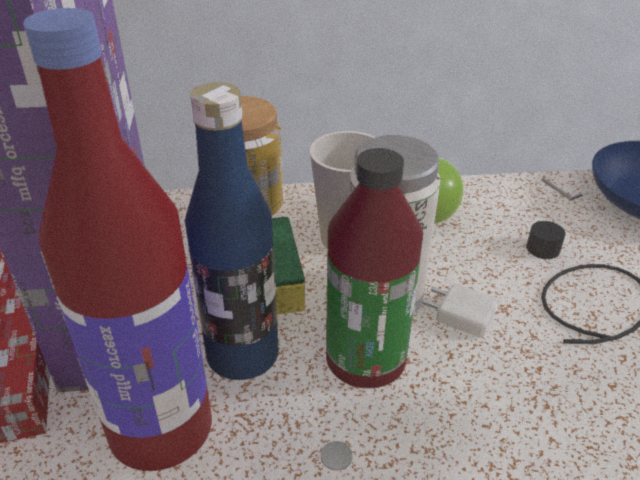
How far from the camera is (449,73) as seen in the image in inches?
38.94

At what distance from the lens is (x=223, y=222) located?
16.43 inches

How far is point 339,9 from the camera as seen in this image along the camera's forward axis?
91.2cm

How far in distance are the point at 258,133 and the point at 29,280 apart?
257 mm

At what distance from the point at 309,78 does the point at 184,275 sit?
2.146ft

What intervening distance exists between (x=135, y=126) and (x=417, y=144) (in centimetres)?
24.9

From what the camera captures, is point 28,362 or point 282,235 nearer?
point 28,362

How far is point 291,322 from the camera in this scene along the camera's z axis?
21.96 inches

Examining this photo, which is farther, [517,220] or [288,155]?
[288,155]

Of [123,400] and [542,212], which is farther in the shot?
[542,212]

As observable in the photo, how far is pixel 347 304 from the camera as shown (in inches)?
17.85

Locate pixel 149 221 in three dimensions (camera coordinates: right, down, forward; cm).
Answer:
(-9.0, -1.0, 33.8)

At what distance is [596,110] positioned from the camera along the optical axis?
3.459 feet

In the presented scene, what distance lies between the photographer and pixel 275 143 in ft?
2.049

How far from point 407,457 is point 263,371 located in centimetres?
13.1

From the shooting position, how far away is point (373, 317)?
45.3 centimetres

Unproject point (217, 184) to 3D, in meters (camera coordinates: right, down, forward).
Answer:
(-0.065, -0.035, 0.409)
